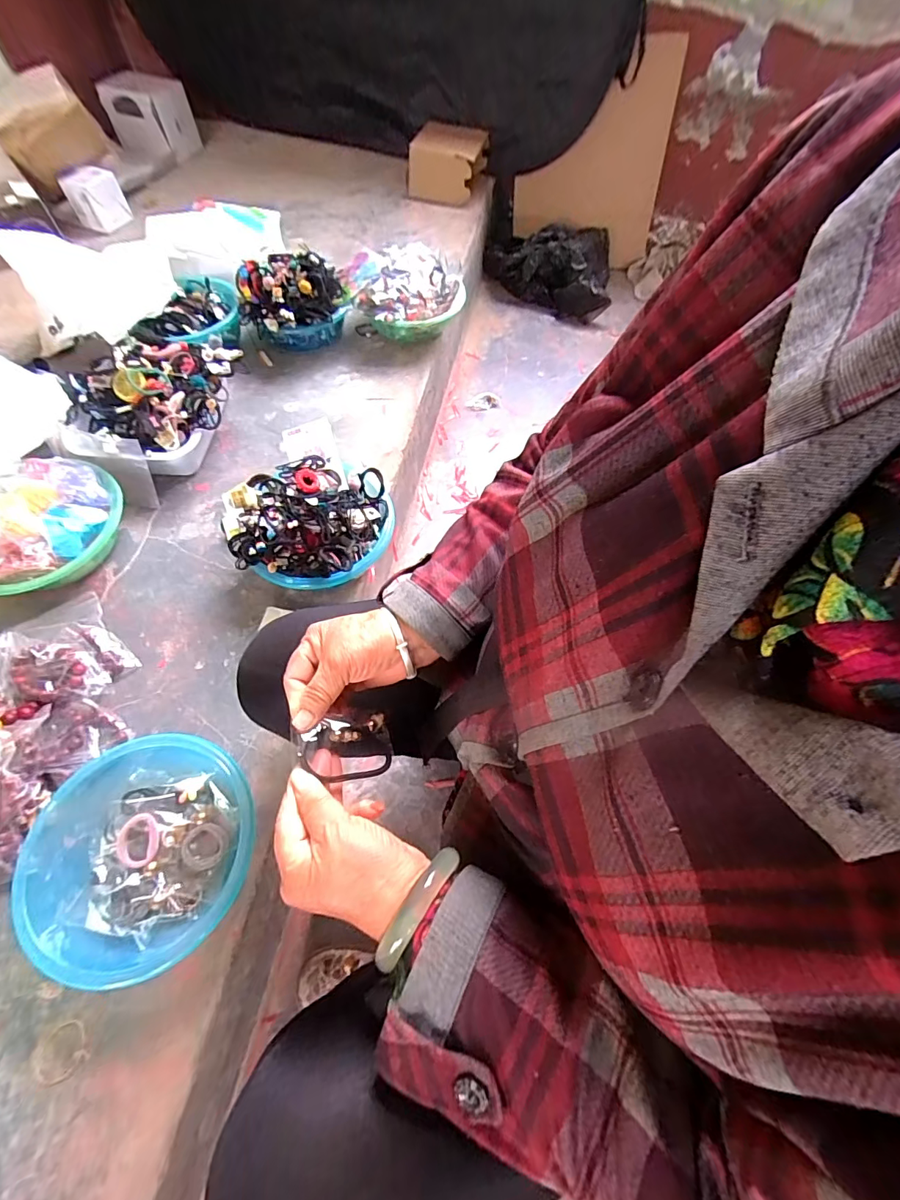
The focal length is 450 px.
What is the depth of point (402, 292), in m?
0.925
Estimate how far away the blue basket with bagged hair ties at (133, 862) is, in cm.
49.8
